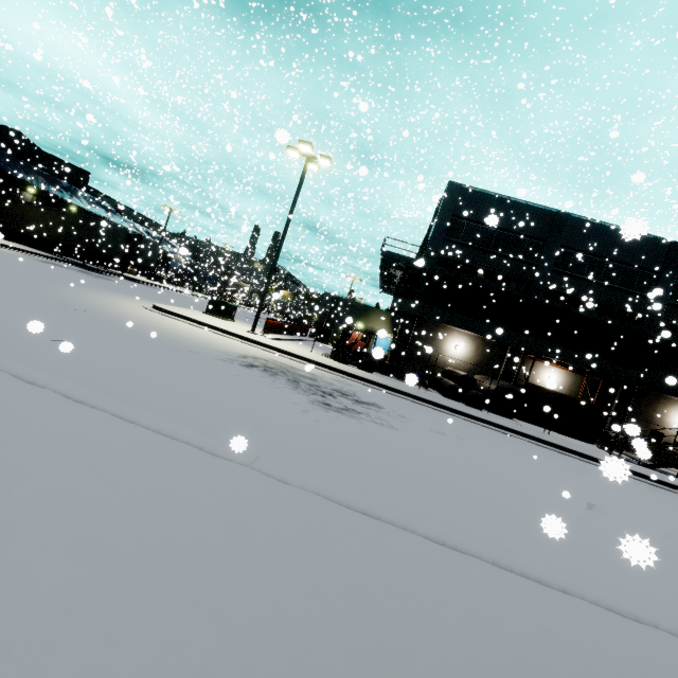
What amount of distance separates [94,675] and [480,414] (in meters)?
16.1

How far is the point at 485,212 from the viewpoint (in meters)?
25.4

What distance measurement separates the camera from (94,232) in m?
28.5

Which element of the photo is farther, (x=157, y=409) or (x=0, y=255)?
(x=0, y=255)

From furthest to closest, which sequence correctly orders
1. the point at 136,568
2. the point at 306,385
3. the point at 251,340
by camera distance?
the point at 251,340 → the point at 306,385 → the point at 136,568

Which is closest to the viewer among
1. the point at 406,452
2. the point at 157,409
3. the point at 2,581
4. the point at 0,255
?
the point at 2,581

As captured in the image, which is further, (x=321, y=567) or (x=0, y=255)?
(x=0, y=255)

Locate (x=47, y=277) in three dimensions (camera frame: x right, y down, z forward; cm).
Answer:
(-1343, -285, 1560)

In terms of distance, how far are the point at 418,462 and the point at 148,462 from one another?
482 centimetres

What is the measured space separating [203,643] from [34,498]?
1450mm

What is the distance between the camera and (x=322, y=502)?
10.7 feet

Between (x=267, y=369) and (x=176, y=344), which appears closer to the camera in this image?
(x=176, y=344)

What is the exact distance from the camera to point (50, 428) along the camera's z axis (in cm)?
298

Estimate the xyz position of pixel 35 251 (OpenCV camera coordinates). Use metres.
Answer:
(-23.73, -6.83, 26.50)

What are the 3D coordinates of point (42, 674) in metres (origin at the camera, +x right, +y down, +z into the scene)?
(-1.14, 1.29, 1.31)

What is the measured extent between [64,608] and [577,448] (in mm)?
18087

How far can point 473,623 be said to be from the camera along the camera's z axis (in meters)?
2.34

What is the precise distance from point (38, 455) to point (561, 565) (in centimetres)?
562

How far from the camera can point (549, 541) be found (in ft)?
15.6

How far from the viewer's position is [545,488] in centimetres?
749

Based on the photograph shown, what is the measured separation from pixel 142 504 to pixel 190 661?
1.18 m

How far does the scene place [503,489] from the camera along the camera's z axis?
6422mm

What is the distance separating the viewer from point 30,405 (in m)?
3.26
